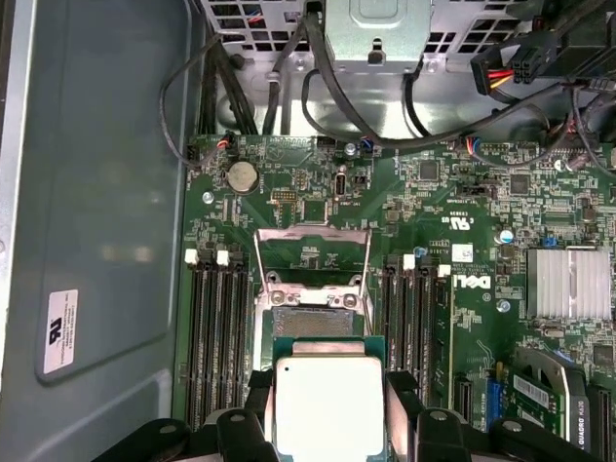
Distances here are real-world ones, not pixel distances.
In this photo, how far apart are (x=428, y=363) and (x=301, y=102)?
0.187 meters

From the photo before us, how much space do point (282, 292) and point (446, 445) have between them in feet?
0.544

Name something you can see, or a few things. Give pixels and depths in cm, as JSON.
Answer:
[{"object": "silver heatsink", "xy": [568, 284], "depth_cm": 23.1}, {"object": "cpu cover", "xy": [313, 231], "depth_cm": 25.5}, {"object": "green motherboard", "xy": [425, 205], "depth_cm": 25.3}]

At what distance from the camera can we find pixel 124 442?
0.307 ft

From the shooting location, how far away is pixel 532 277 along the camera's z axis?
0.781ft

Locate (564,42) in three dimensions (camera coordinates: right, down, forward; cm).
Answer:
(12.2, -9.0, 18.2)

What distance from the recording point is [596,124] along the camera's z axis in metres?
0.251

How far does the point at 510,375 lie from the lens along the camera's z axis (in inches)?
8.59

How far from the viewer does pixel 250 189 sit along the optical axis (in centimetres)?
25.6

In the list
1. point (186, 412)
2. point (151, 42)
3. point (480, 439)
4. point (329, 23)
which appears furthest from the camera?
point (186, 412)

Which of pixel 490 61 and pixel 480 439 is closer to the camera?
pixel 480 439

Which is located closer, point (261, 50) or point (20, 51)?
point (20, 51)

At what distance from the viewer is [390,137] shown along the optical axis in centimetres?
27.2

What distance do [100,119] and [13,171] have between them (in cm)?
6.1

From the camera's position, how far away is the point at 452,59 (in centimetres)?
27.3

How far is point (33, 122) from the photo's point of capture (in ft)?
0.402

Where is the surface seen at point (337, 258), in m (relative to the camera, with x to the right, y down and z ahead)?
(0.019, 0.018, 0.253)

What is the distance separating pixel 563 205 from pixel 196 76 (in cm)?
26.4
